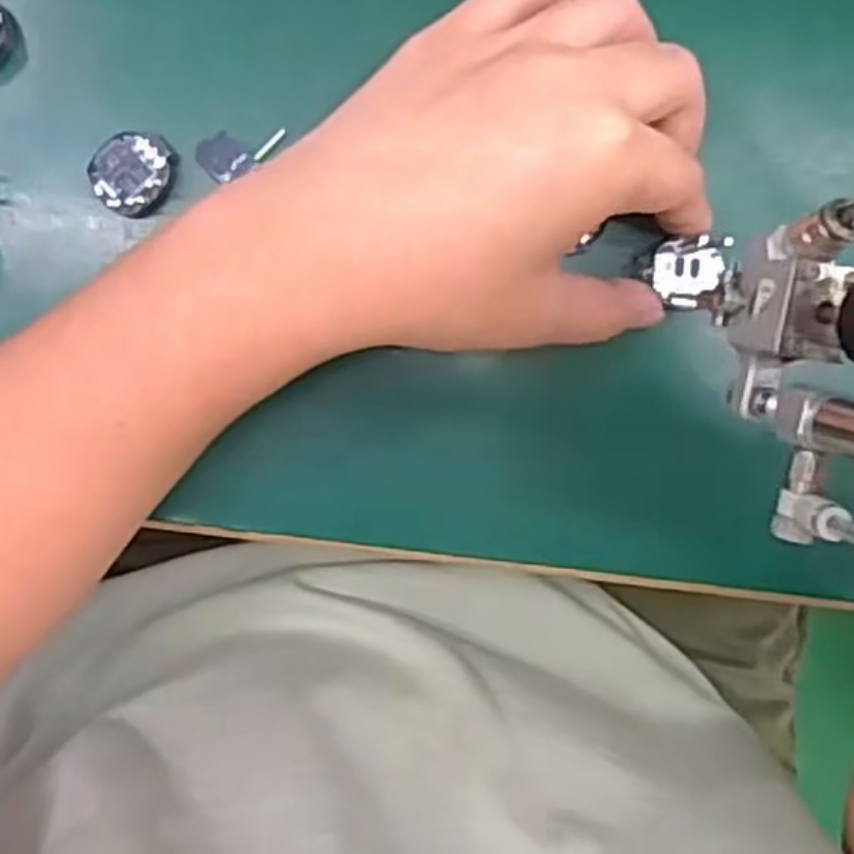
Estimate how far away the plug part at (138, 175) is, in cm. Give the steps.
Endpoints: (86, 173), (177, 173)
True span: about 3.1 cm
Apparent span = 177 - 86 = 91 px
Focal length: about 960 px
Distance from the camera = focal length * true span / apparent span = 960 * 3.1 / 91 = 32.7 cm
